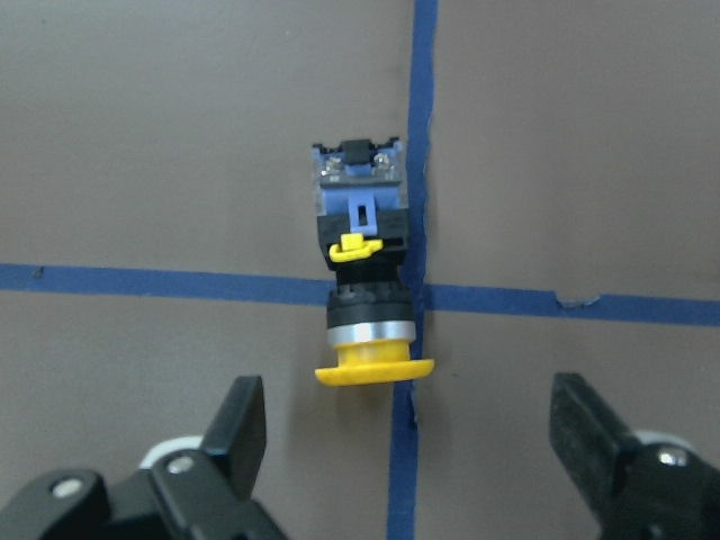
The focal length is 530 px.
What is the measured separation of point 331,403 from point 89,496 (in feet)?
0.33

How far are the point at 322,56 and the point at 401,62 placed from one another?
0.03 metres

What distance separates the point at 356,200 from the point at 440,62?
8.7 centimetres

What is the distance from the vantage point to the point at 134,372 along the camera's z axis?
0.618 ft

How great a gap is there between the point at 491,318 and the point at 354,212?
0.07 metres

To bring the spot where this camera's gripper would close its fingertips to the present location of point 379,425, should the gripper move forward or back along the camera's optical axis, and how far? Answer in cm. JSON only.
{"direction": "forward", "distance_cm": 2.7}

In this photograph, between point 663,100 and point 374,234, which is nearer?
point 374,234

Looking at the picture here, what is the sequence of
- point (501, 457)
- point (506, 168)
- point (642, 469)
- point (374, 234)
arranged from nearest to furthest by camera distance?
point (642, 469) < point (374, 234) < point (501, 457) < point (506, 168)

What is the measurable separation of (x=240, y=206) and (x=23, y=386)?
0.10m

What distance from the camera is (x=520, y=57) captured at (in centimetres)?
21.6

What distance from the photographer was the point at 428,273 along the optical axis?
19.7 centimetres

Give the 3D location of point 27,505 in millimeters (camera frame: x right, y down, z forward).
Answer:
(-60, 42, 92)

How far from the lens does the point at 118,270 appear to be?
7.70 inches

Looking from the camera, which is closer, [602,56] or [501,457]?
[501,457]

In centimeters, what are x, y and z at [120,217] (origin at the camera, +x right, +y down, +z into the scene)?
(-9.4, -1.9, 20.0)

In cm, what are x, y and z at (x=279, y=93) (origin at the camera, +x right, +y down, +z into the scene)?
(-3.6, -7.0, 21.1)

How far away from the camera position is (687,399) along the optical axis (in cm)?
19.0

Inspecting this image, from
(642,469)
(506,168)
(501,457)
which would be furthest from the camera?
(506,168)

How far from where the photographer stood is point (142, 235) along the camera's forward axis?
0.20m

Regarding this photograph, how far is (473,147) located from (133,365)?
152mm

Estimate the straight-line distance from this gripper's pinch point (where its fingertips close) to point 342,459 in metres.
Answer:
0.04

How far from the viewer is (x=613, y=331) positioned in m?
0.19

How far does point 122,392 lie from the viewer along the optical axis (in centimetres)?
18.7

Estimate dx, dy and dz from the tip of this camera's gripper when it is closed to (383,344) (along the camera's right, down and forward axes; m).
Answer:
(-0.007, -0.015, 0.002)

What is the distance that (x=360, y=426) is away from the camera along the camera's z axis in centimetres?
18.6

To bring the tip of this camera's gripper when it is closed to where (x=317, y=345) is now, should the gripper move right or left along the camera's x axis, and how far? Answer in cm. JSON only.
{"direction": "left", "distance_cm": 3.0}

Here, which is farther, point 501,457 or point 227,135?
point 227,135
